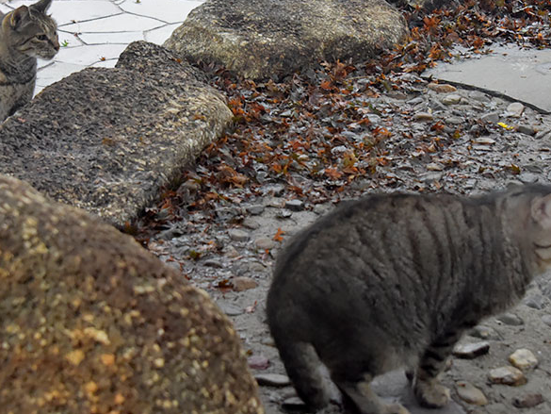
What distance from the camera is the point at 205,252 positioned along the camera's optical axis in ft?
13.7

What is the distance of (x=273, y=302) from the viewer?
2857 millimetres

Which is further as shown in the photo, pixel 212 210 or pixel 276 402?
pixel 212 210

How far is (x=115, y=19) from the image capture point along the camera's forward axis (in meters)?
7.90

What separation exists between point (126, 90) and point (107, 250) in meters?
2.96

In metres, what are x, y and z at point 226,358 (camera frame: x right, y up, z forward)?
(-0.14, -0.42, 2.24)

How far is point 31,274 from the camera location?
198cm

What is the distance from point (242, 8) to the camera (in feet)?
20.7

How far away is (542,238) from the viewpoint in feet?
10.2

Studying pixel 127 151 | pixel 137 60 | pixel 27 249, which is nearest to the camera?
pixel 27 249

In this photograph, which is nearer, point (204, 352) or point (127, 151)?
point (204, 352)

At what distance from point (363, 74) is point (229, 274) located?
2.67 metres

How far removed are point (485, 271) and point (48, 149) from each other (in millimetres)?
2495

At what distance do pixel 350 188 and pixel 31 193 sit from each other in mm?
2734

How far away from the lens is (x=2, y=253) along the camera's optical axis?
1.96 m

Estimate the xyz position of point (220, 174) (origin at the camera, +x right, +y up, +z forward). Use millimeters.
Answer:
(-326, 191, 4767)

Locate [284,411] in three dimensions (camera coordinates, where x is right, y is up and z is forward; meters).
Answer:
(0.04, -0.79, 3.12)

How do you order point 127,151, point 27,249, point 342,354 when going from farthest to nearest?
point 127,151 > point 342,354 > point 27,249

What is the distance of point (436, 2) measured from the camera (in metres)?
7.15

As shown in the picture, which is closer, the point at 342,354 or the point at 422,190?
the point at 342,354

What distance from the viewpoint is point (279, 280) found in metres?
2.85

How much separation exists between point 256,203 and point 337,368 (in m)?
1.90

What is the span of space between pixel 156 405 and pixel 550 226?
179 centimetres
